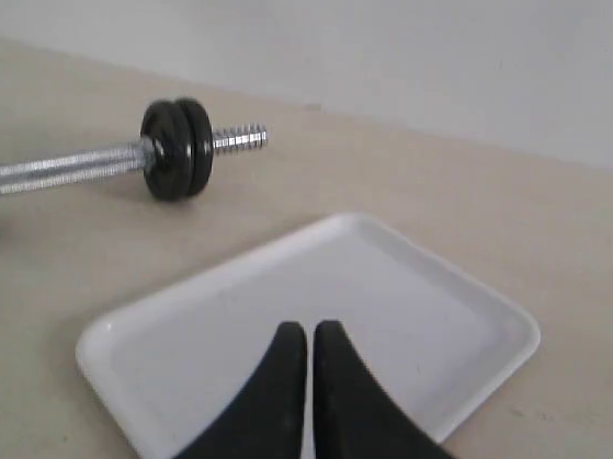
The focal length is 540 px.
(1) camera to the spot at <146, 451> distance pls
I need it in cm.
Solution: I'd say 28.0 cm.
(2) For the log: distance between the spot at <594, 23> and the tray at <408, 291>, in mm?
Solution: Looks like 354 mm.
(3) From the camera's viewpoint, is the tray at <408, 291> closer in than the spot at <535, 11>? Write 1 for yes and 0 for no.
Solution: 1
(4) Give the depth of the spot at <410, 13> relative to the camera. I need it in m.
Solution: About 0.595 m.
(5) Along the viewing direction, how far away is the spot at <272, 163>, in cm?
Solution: Roughly 56.9 cm.
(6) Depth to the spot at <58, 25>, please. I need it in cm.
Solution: 77.1 cm, roughly.
